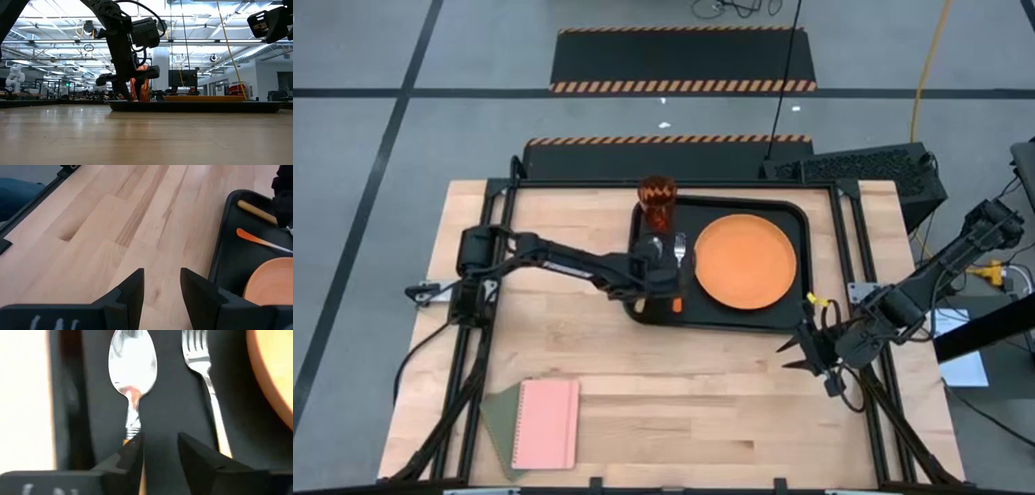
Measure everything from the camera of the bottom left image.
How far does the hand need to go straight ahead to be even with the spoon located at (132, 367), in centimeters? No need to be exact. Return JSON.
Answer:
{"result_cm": 4}
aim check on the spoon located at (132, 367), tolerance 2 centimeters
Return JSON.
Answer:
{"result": false}
